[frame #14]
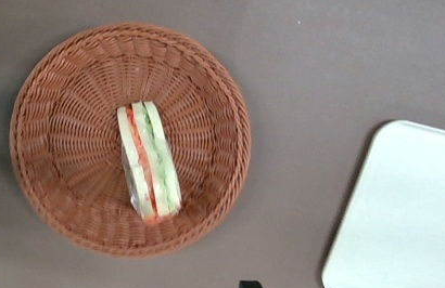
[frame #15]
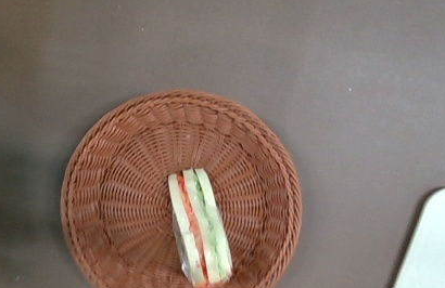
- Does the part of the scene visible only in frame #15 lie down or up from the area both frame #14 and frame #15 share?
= up
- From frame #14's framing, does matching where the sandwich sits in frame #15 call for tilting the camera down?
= no
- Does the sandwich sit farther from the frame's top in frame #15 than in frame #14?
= yes
